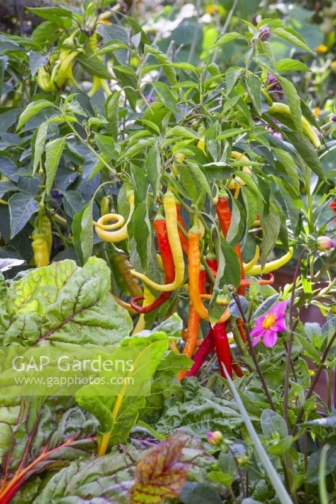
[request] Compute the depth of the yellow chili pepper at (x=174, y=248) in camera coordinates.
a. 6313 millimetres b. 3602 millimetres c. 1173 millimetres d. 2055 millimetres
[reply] c
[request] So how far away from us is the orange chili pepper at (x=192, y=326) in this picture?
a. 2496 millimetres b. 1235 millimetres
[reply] b
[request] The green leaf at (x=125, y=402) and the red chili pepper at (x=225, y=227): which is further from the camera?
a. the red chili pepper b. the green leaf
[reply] a
